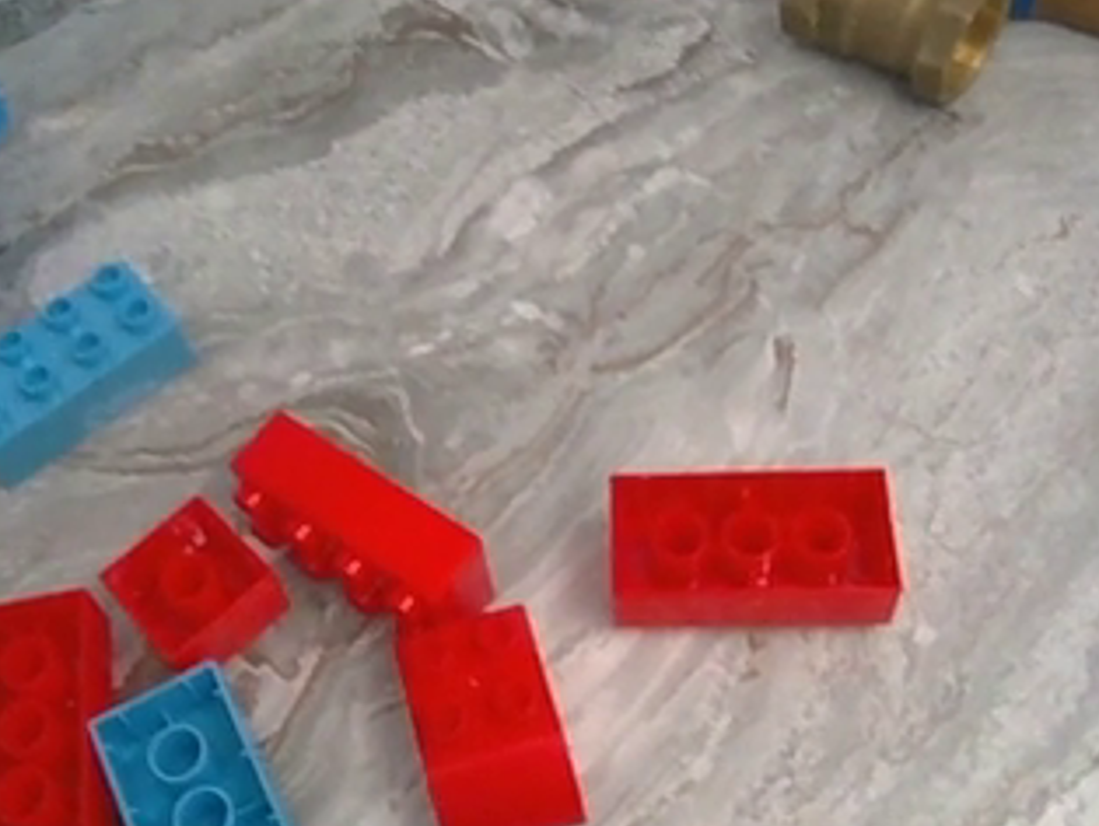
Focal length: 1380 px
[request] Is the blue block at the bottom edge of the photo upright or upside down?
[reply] It is upside down, with its hollow underside facing up.
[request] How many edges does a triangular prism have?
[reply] Nine edges
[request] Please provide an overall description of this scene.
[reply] Several red and blue plastic building blocks are scattered over a grey, marble-patterned surface, mostly towards the left and bottom of the view. A brass-coloured metal fitting lies near the top right corner.
[request] real length of the legos at (757, 544), in meters?
[reply] 0.064 m
[request] How much jaw opening does the legos at (757, 544) require, in meters?
[reply] 0.036 m
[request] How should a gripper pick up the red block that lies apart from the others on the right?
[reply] Close the gripper across the block's two long outer sides and lift it straight up.
